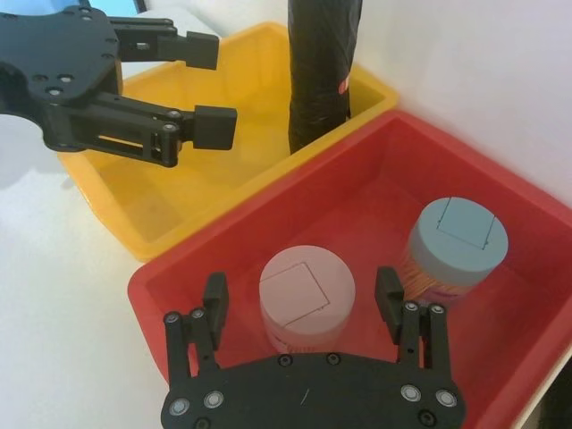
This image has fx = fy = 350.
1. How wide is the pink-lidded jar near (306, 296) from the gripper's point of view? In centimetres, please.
Approximately 4.8 centimetres.
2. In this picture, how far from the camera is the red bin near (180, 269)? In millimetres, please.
Approximately 211 millimetres.
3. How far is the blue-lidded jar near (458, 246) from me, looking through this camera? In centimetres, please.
Approximately 19.2 centimetres.
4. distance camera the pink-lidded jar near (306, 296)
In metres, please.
Approximately 0.177 metres.
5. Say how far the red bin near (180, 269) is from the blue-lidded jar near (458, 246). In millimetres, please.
Approximately 160 millimetres.
